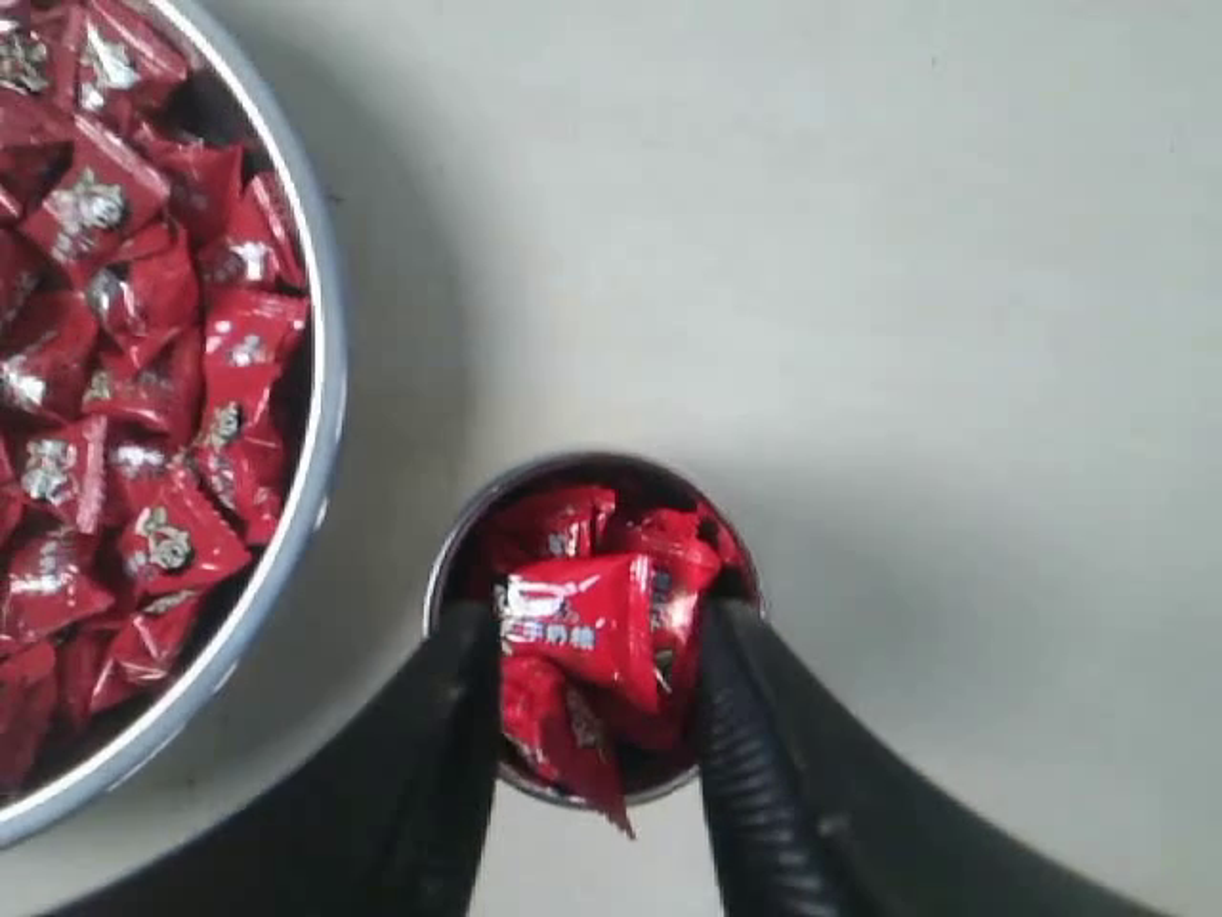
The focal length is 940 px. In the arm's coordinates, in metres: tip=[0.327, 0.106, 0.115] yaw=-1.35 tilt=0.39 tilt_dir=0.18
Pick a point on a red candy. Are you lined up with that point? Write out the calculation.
Red candy: at (548, 721)
Where the gripper would land: (593, 594)
Error right in the image: about -0.008 m
Error up in the image: about -0.022 m
Image right, in the arm's axes = (cos(yaw), sin(yaw)) = (cos(-1.35), sin(-1.35)) = (0.219, -0.976)
Image up, in the arm's axes = (-sin(yaw), cos(yaw)) = (0.976, 0.219)
Move = error right * image right + error up * image up = -0.008 * (0.219, -0.976) + (-0.022) * (0.976, 0.219) = (-0.023, 0.003) m
Target = tip + move = (0.327, 0.106) + (-0.023, 0.003) = (0.304, 0.109) m
Distance to move = sqrt((-0.023)^2 + 0.003^2) = 0.023 m
Lined up (within 0.02 m)? 0.023 >= 0.02, so no
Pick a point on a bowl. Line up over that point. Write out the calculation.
Bowl: at (231, 104)
Where the gripper would land: (593, 594)
Error right in the image: about -0.089 m
Error up in the image: about 0.109 m
Image right, in the arm's axes = (cos(yaw), sin(yaw)) = (cos(-1.35), sin(-1.35)) = (0.219, -0.976)
Image up, in the arm's axes = (-sin(yaw), cos(yaw)) = (0.976, 0.219)
Move = error right * image right + error up * image up = -0.089 * (0.219, -0.976) + 0.109 * (0.976, 0.219) = (0.087, 0.111) m
Target = tip + move = (0.327, 0.106) + (0.087, 0.111) = (0.414, 0.217) m
Distance to move = sqrt(0.087^2 + 0.111^2) = 0.141 m
Lined up before moving (within 0.02 m)? 0.141 >= 0.02, so no
